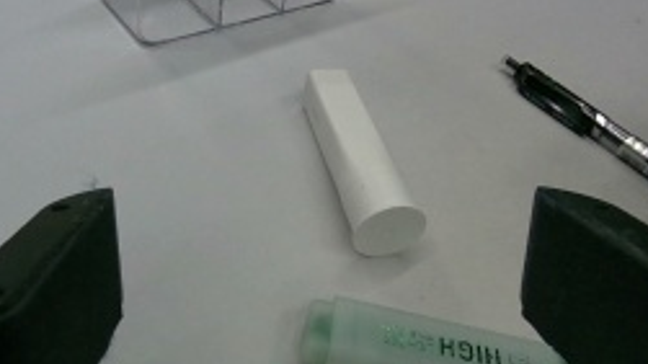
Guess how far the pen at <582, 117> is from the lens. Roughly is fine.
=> 0.27 meters
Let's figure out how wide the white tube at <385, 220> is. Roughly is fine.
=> 0.02 meters
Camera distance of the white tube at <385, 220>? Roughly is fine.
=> 0.19 meters
